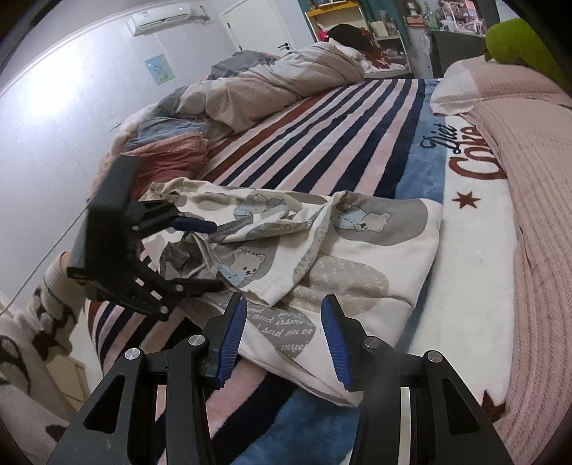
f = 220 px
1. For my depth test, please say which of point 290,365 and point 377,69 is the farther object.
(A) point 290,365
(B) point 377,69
B
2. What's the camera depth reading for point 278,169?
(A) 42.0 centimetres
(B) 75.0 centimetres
A
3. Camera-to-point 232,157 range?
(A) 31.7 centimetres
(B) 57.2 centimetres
B
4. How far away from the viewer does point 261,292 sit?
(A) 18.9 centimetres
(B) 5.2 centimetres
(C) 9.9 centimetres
A
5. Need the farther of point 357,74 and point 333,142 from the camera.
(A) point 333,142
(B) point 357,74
B
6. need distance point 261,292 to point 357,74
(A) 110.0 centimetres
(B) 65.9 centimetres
A
